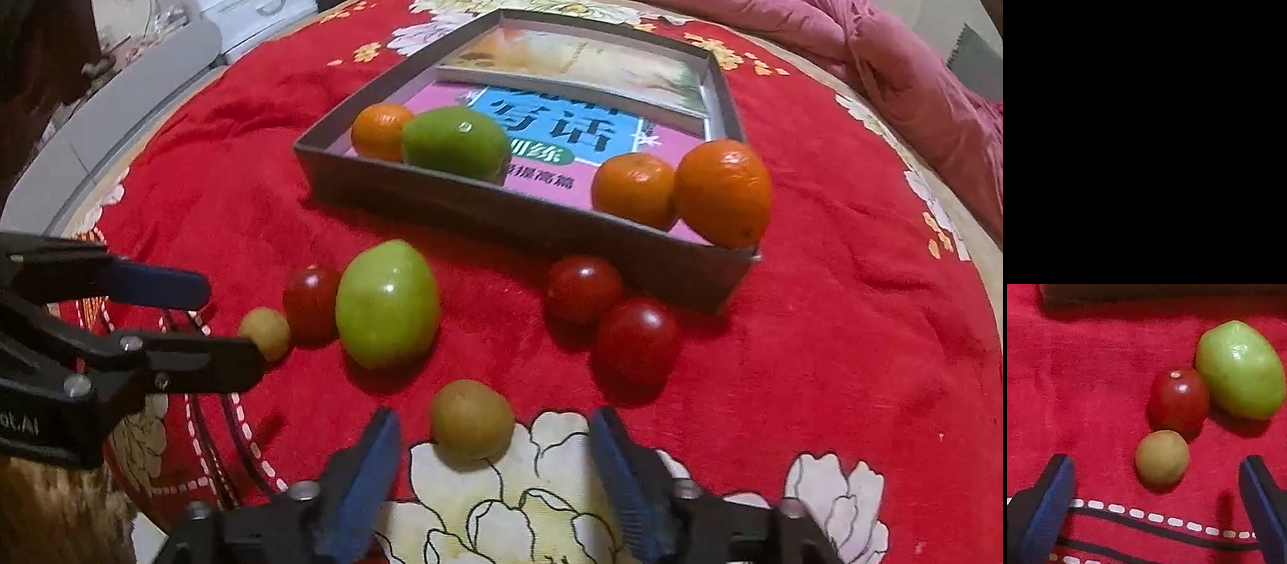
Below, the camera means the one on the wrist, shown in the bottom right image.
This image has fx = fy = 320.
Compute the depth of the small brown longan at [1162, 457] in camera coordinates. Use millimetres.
It's 132 millimetres away.
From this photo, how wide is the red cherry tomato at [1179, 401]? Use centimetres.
Close to 2.8 centimetres.
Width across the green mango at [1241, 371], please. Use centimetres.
I'd estimate 3.8 centimetres.
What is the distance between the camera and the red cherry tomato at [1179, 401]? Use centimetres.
The camera is 13.9 centimetres from the red cherry tomato at [1179, 401].
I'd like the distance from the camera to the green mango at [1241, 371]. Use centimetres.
Looks like 14.1 centimetres.
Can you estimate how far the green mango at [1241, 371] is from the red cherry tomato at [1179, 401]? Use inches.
Approximately 1.2 inches.
